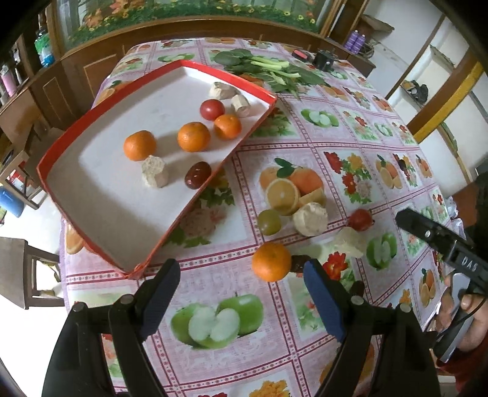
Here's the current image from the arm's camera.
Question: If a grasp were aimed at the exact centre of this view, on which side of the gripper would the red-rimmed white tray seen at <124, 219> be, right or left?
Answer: left

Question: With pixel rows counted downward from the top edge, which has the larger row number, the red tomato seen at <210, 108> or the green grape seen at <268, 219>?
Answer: the green grape

